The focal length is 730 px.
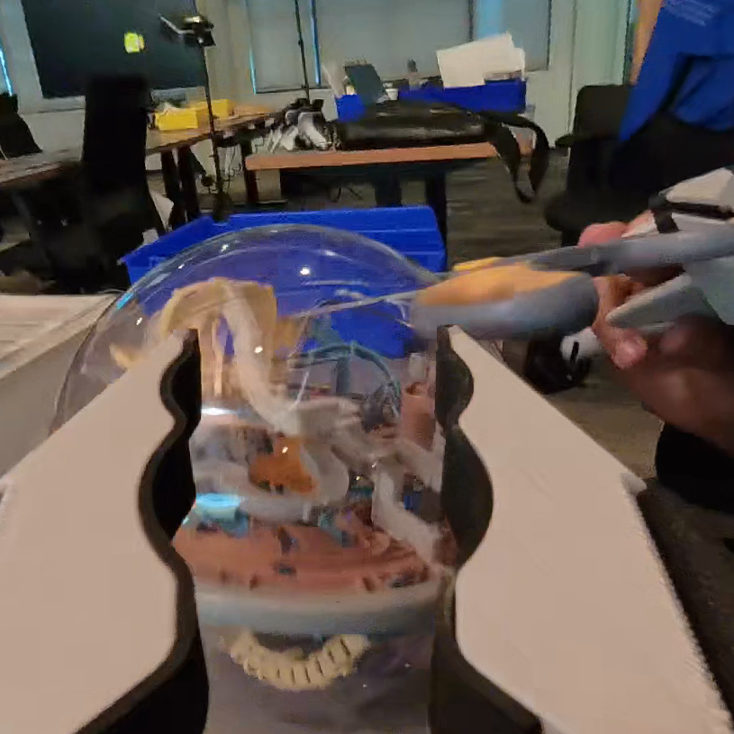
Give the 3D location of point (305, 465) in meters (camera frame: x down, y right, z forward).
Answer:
(0.030, -0.019, 0.213)

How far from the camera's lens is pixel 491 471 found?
0.10 m

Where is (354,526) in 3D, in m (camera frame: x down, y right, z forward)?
(0.050, -0.005, 0.219)

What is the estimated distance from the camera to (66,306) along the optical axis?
0.92m

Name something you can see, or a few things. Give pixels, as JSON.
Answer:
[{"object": "clear plastic ball", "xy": [302, 488]}, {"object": "blue bin", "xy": [388, 226]}]

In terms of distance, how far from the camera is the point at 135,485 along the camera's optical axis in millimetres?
90

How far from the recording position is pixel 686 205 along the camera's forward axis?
0.28 meters

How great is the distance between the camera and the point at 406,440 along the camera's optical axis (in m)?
0.21

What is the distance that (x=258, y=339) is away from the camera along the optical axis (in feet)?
0.71

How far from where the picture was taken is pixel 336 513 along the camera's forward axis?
217 millimetres

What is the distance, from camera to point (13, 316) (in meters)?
0.90

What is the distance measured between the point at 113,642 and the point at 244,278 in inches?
6.79
